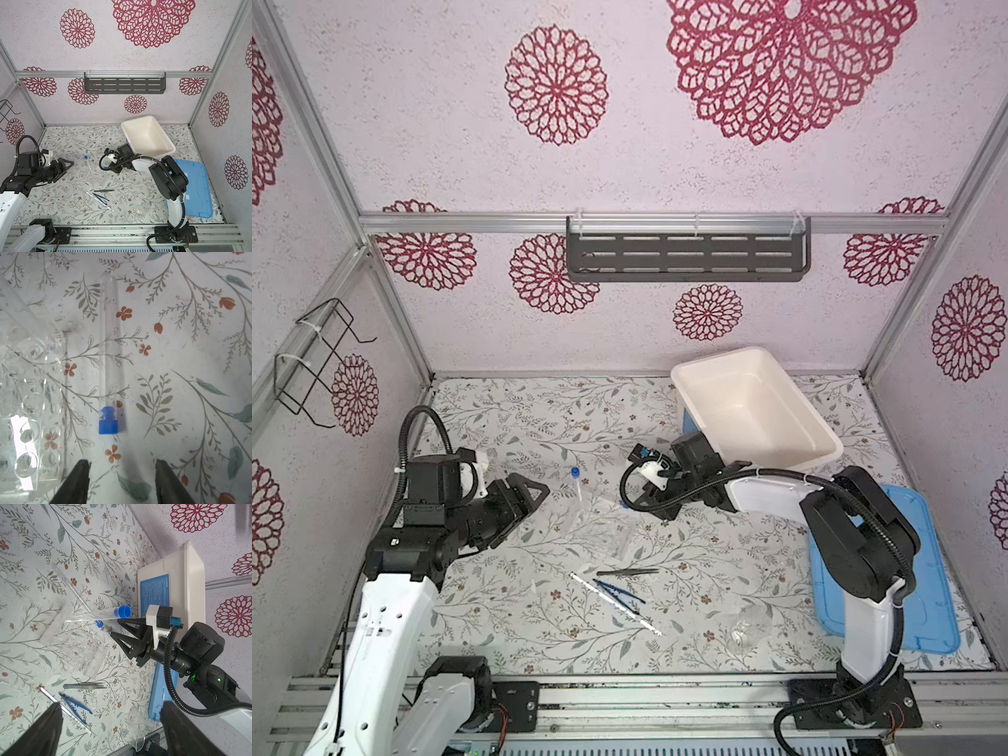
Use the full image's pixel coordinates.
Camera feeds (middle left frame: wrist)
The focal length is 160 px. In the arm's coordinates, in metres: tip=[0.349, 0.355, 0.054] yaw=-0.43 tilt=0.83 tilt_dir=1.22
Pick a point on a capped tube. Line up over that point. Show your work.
Capped tube: pixel (108, 352)
Spot straight below the gripper: (124, 462)
Offset right in the picture ≈ -0.014 m
Offset up in the picture ≈ 0.094 m
Picture right, in the arm's axes = (cos(yaw), sin(yaw)) = (cos(-0.43), sin(-0.43)) = (0.909, -0.417)
Picture up, in the arm's axes = (-sin(yaw), cos(yaw)) = (0.417, 0.909)
Move = offset right · picture right + offset up · picture up = -0.014 · (0.909, -0.417) + 0.094 · (0.417, 0.909) = (0.026, 0.091) m
Target = tip + move = (0.349, 0.355) + (0.026, 0.091) = (0.375, 0.446) m
Distance to move = √(0.026² + 0.091²) = 0.095 m
Lined up before the move (within 0.02 m)? 0.095 ≥ 0.02, so no
